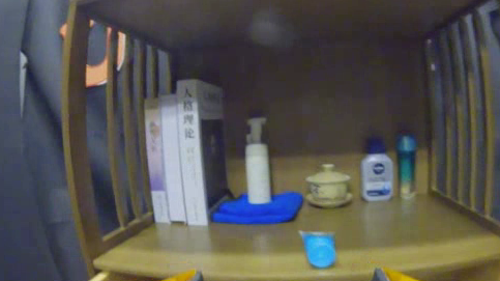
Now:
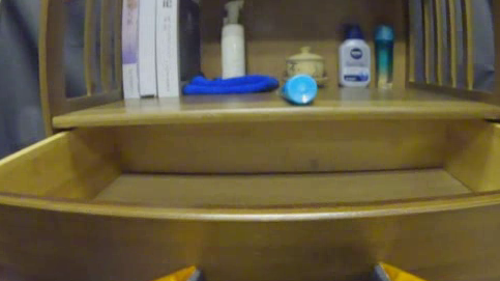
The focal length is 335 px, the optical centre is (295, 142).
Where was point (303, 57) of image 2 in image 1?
[326, 179]
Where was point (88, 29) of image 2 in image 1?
[112, 160]
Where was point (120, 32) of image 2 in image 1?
[146, 157]
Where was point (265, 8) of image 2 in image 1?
[288, 118]
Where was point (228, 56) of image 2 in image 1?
[253, 177]
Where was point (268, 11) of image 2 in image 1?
[291, 122]
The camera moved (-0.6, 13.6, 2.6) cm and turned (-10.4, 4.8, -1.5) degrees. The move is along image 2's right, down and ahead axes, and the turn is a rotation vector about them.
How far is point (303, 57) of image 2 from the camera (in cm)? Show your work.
In image 1: (326, 179)
Lens distortion: too large to triangulate
Estimated depth ≈ 60.1 cm
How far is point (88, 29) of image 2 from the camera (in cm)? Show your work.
In image 1: (112, 160)
Lens distortion: too large to triangulate
Estimated depth ≈ 39.6 cm
